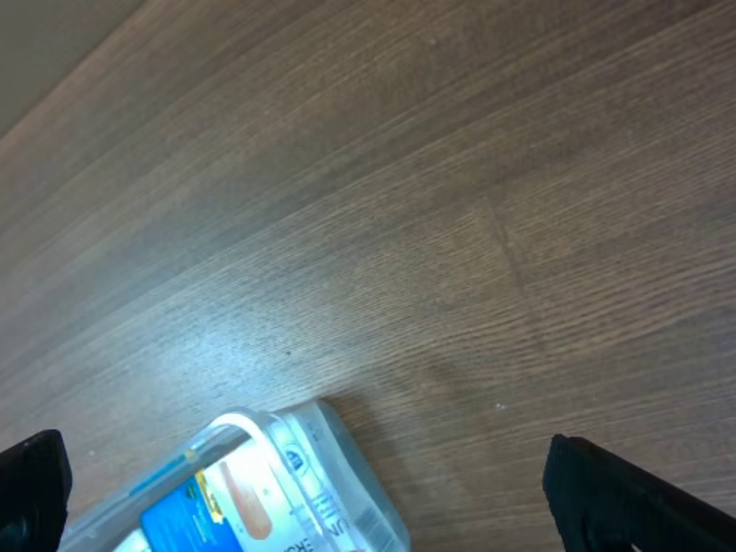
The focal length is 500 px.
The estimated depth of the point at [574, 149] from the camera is 11.1 inches.
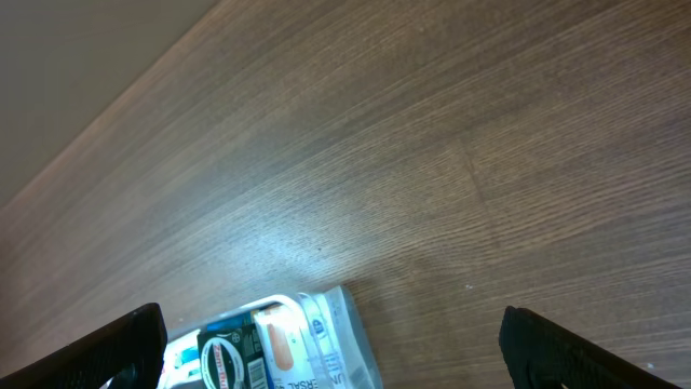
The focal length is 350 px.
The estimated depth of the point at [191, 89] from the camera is 17.1 inches.
